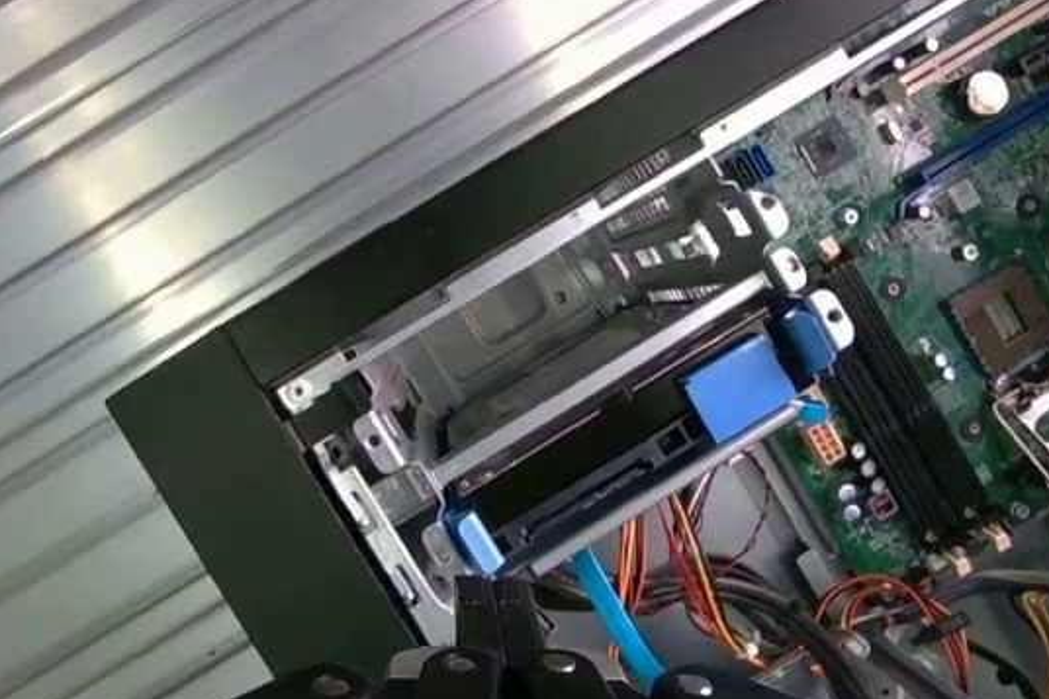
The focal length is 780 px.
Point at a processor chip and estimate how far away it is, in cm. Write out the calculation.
Pixel: (1004, 320)
Opposite edges: (983, 280), (1028, 360)
Size in pixels = sqrt((1028 - 983)^2 + (360 - 280)^2) = 92 px
Physical size: about 4.3 cm
Distance from the camera = focal length * physical size / size in pixels = 780 * 4.3 / 92 = 36.5 cm
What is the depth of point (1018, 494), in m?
0.357
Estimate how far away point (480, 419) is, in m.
0.267
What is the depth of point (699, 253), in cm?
25.9
